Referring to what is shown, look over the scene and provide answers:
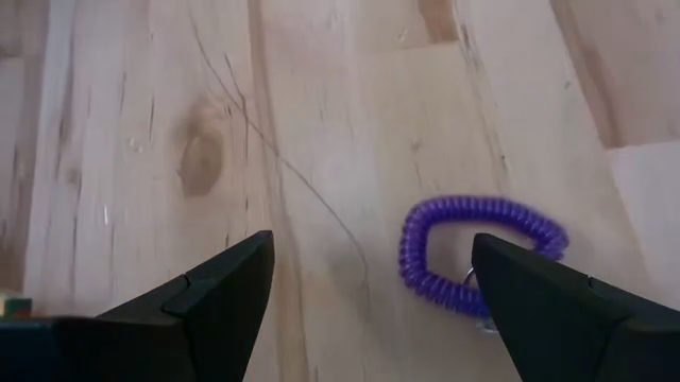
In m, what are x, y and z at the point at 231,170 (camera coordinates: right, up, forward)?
(-0.043, 0.009, 0.132)

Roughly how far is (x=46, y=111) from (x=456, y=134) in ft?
0.546

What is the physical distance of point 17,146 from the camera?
0.136 m

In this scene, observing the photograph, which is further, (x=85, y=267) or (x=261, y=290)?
(x=85, y=267)

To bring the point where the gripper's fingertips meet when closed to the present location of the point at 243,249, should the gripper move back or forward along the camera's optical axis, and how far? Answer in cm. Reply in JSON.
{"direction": "back", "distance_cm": 1.9}

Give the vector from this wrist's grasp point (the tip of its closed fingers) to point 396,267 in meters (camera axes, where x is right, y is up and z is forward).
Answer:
(0.009, -0.007, 0.012)

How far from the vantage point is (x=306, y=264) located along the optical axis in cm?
12.2

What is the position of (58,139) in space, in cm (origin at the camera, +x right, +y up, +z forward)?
(-11.4, 2.2, 13.6)

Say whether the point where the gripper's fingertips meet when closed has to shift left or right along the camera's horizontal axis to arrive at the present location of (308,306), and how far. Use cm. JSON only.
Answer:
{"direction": "left", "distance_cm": 2.2}

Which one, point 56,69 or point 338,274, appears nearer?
point 338,274

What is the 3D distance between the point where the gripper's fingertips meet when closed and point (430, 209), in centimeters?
2.8

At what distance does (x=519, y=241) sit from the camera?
122 mm

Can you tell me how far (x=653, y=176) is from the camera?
0.129 meters

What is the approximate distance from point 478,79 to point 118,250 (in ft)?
0.506

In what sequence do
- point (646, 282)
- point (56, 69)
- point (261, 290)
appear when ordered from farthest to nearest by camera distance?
1. point (56, 69)
2. point (646, 282)
3. point (261, 290)

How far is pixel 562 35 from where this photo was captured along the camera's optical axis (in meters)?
0.146

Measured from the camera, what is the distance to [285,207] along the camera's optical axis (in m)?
0.128

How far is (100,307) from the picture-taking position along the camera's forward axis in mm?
119

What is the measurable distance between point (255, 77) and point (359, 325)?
10.5 centimetres

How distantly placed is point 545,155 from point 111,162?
169mm

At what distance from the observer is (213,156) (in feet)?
0.438

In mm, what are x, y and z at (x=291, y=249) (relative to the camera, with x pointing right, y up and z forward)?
(-18, -20, 124)

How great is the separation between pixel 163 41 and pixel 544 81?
0.162 metres

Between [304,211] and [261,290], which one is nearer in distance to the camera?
[261,290]

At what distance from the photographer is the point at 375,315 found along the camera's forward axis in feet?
0.384

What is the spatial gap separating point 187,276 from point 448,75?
4.81 inches

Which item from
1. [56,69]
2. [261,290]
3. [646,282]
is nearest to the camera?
[261,290]
